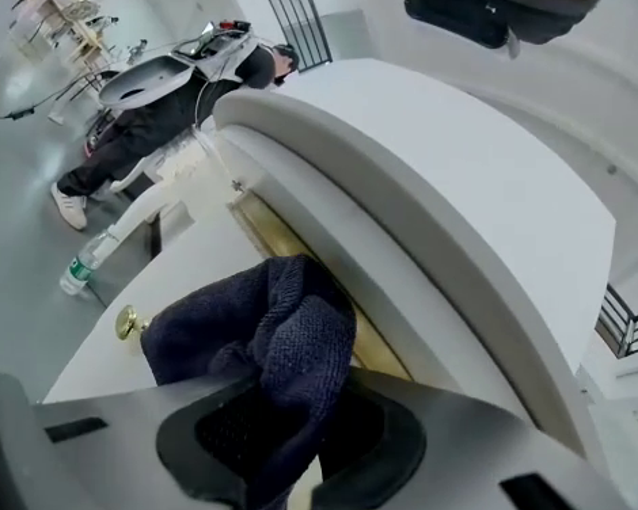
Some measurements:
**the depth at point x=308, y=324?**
7.9 centimeters

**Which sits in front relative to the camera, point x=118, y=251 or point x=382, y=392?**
point x=382, y=392

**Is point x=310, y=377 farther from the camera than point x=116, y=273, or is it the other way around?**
point x=116, y=273

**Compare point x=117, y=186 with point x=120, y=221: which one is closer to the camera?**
point x=120, y=221

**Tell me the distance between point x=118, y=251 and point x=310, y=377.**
125.9 centimeters

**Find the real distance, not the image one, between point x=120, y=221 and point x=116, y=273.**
38.1 centimeters

